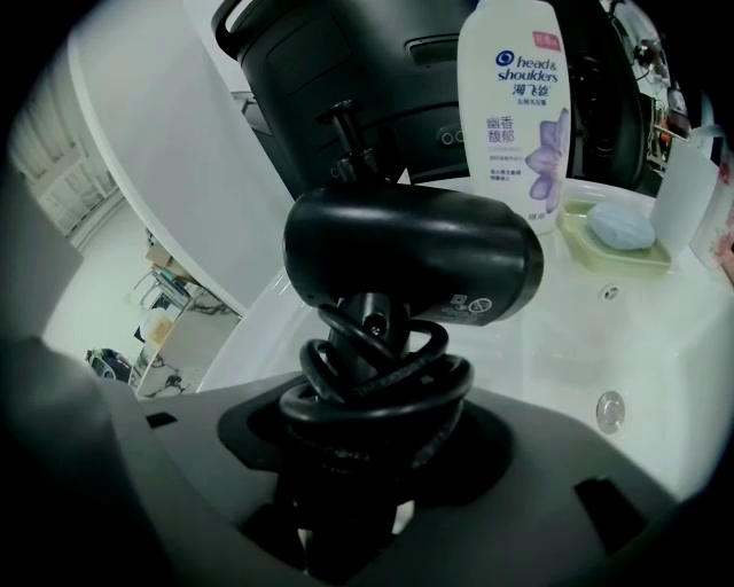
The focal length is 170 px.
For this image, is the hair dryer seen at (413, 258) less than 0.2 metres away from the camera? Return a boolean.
True
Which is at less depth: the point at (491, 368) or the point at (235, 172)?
point at (491, 368)
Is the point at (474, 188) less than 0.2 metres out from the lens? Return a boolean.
True
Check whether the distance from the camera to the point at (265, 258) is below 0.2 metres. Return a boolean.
False
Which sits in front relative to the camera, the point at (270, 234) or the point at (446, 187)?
point at (446, 187)
